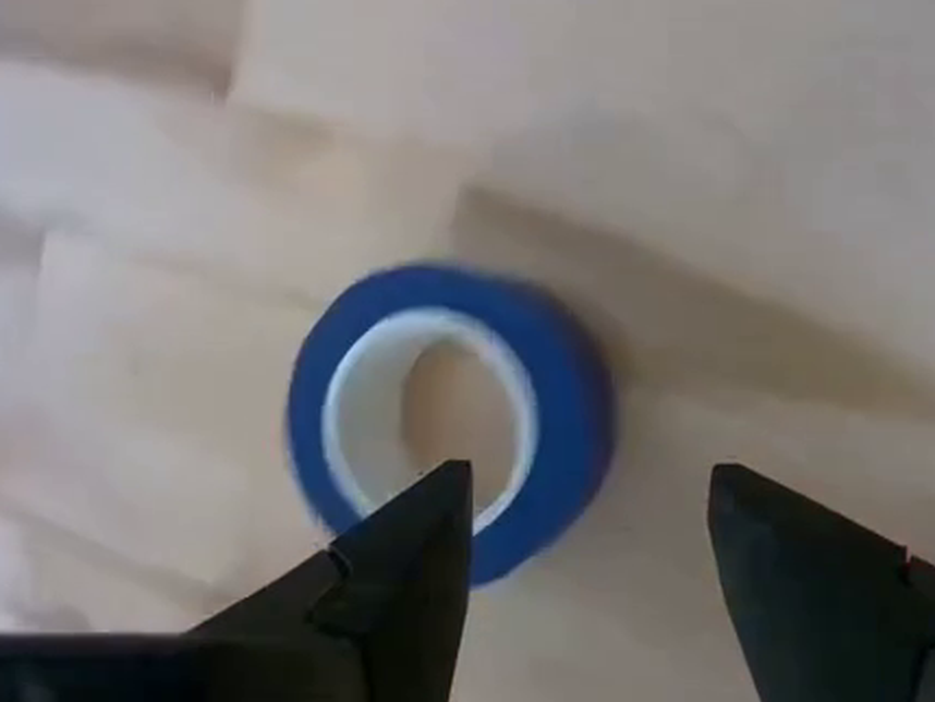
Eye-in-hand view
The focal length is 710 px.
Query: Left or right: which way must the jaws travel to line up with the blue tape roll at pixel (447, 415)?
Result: left
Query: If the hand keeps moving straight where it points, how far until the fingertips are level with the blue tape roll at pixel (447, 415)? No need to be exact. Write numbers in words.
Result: four centimetres
